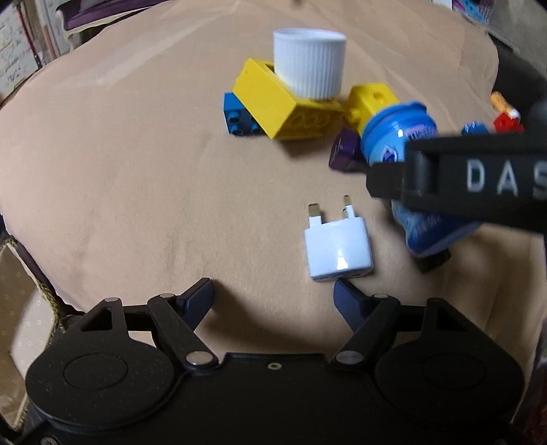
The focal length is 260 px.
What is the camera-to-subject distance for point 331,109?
0.164m

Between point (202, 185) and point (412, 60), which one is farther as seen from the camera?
point (412, 60)

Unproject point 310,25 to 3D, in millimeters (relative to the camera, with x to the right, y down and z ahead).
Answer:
(53, -308, 309)

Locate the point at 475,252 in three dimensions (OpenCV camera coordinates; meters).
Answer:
(0.162, 0.024, 0.160)

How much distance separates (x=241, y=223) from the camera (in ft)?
0.538

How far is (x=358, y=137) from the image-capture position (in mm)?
166

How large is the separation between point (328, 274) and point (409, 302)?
0.061 metres

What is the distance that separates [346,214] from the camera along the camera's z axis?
0.162m

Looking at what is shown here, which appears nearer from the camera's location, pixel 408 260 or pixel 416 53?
pixel 408 260

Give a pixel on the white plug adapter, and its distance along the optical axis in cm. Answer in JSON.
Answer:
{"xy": [338, 249], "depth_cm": 14.0}

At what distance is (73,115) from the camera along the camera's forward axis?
22.3cm

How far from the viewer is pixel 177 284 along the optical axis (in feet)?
0.487

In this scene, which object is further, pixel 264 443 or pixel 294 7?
pixel 294 7

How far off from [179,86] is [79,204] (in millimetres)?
154

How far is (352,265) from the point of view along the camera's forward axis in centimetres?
13.5

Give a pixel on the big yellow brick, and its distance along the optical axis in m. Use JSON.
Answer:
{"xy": [280, 106], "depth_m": 0.148}

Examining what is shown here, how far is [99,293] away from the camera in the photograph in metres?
0.155

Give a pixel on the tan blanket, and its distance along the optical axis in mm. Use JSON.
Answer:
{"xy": [136, 170], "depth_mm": 181}

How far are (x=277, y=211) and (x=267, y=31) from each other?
295 mm

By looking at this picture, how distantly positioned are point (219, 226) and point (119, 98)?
0.211m
